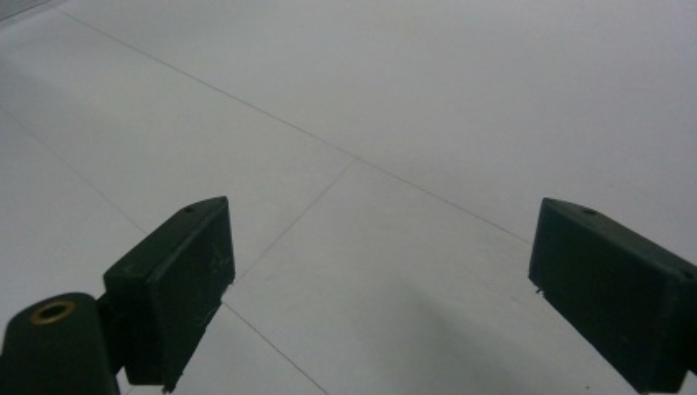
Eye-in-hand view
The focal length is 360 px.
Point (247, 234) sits 0.16 metres from the camera.
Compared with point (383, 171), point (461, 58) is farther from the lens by 0.05 metres.
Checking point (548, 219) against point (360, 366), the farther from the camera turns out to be point (360, 366).
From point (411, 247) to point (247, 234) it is 0.07 metres.
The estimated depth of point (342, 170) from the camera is 0.18 metres.
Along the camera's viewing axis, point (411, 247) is 0.15 metres out.
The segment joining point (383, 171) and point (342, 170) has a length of 0.02 metres.
